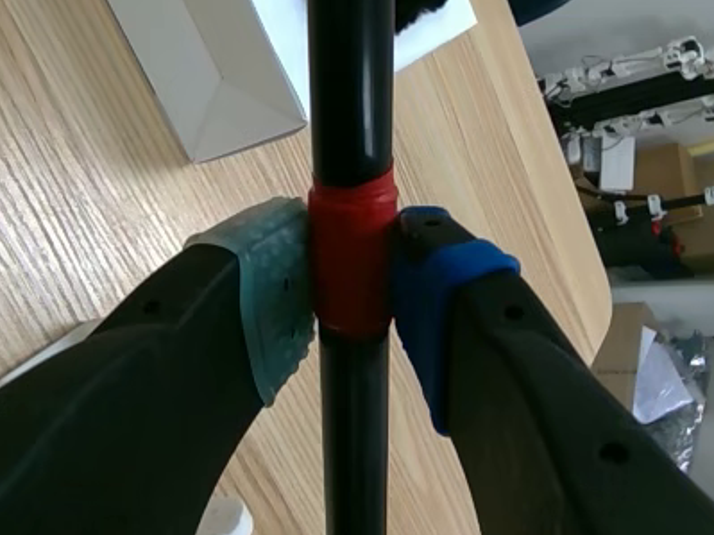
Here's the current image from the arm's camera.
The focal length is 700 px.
Looking at this photo, what's the depth of the surface at (399, 308)?
(1) 19.2 cm (2) 33.2 cm (3) 57.5 cm (4) 11.1 cm
4
Looking at this photo, what's the depth of the surface at (222, 88)?
(1) 28.7 cm (2) 126.7 cm (3) 266.5 cm (4) 60.3 cm
1
Looking at this photo, what's the depth of the surface at (645, 326)?
(1) 435.0 cm (2) 199.7 cm (3) 91.6 cm
2
Looking at this photo, what's the depth of the surface at (704, 441)?
(1) 65.9 cm (2) 121.8 cm (3) 35.7 cm (4) 225.0 cm
4
Looking at this photo, what's the depth of the surface at (476, 346)?
(1) 3.3 cm (2) 8.4 cm (3) 13.5 cm (4) 5.2 cm
2
